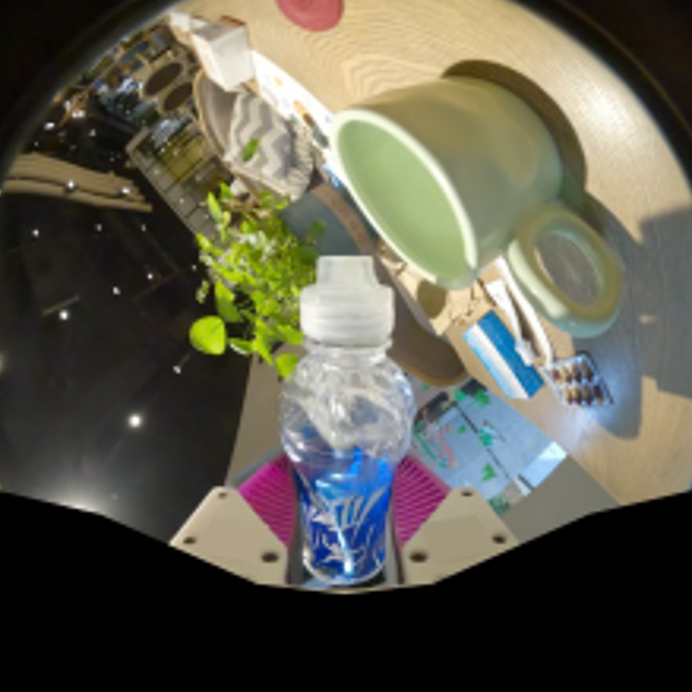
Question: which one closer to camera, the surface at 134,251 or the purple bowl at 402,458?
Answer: not in view

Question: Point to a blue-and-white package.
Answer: 507,355

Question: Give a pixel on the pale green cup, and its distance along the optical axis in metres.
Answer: 418,175, 0.146 m

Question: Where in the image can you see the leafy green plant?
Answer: 257,276

